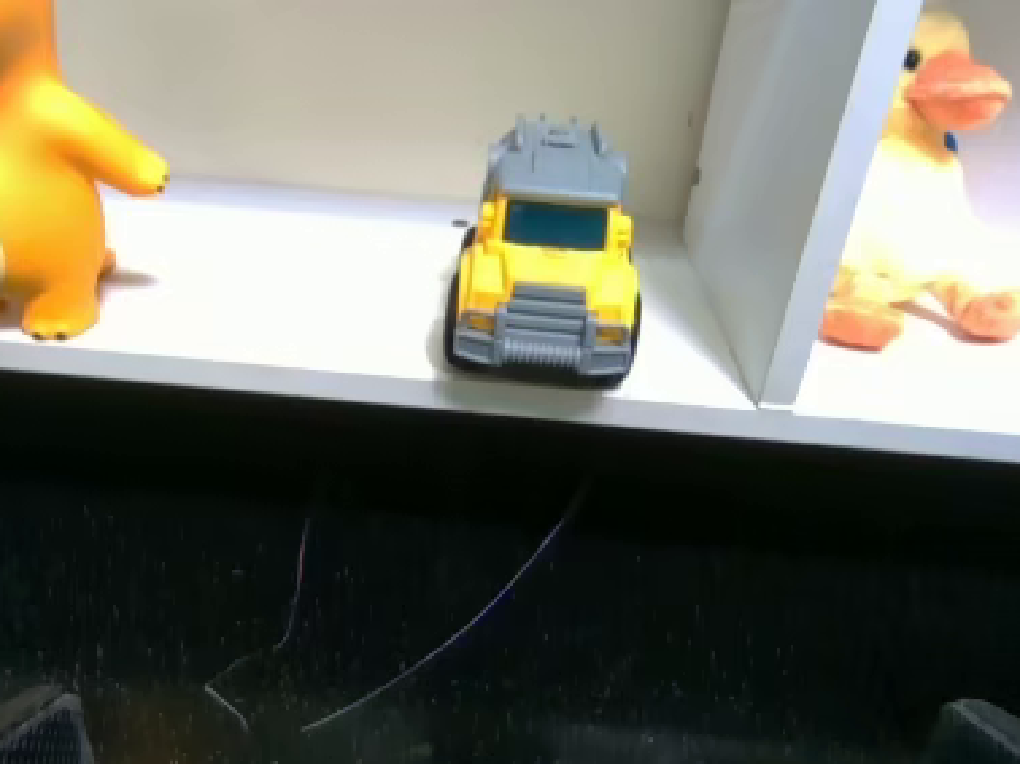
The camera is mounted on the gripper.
Query: Measuring sideways from the yellow plush duck, which edge of the frame, left or right, could a ruler reach only in the longest distance?
Result: Left
Query: On a slide of this picture viewed from its reverse side, which way from the yellow toy truck is the yellow plush duck, right or left?
Result: Left
